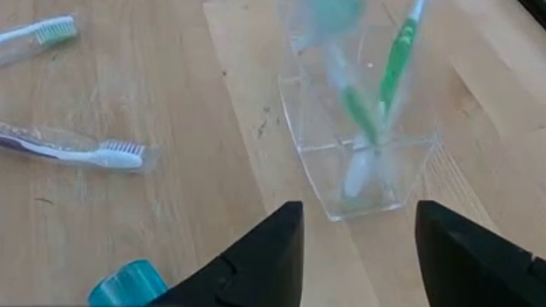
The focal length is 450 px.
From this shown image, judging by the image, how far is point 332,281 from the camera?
0.852ft

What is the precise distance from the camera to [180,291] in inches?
2.57

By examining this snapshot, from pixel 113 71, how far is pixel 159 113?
58 mm

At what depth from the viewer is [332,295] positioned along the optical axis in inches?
10.04

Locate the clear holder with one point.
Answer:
(354, 161)

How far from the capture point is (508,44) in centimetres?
37.6

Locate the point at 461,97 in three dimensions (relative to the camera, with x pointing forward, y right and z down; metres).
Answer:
(0.341, 0.151, -0.044)

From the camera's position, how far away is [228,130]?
0.322m

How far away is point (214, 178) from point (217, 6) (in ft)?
0.591

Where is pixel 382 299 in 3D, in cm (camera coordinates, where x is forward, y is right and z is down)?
(25.3, 6.4, 8.5)

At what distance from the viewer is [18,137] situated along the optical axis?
30.7cm

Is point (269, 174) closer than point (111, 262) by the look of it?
No

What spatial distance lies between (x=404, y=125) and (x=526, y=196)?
0.098 meters

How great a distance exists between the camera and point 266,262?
0.072m

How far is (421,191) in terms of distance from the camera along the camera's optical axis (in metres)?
0.293

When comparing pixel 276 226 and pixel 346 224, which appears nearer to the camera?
pixel 276 226

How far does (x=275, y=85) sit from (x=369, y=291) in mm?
170
